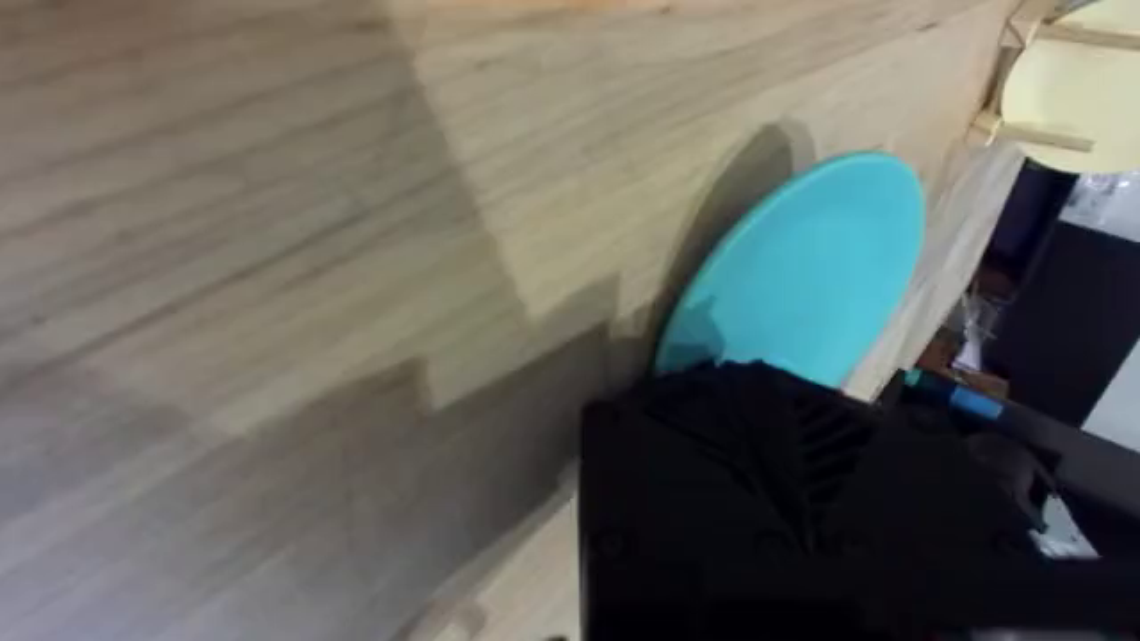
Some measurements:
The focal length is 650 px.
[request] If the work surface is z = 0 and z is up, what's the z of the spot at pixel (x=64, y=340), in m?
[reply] 0.00 m
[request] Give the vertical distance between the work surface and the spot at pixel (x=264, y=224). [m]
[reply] 0.00 m
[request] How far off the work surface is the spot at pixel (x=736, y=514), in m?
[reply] 0.05 m
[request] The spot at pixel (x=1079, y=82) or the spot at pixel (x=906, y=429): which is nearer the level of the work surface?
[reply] the spot at pixel (x=1079, y=82)
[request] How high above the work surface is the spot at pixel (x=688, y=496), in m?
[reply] 0.05 m
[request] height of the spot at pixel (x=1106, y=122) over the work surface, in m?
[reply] 0.07 m
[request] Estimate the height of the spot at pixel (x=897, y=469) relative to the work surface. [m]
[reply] 0.07 m
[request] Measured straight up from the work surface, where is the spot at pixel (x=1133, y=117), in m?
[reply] 0.08 m
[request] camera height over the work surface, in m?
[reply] 0.08 m
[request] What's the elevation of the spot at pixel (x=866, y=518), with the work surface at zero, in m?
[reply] 0.07 m
